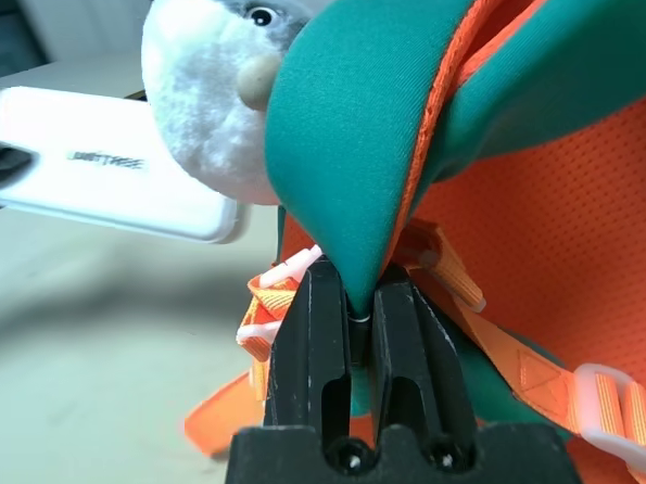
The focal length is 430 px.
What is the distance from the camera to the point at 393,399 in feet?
0.26

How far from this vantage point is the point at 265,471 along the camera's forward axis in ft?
0.19

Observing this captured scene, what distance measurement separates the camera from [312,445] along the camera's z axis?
0.06 meters

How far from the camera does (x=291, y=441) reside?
0.198 ft

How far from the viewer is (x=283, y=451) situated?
0.06 metres

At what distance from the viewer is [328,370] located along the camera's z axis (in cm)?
7.5

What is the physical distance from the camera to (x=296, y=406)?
0.07 m
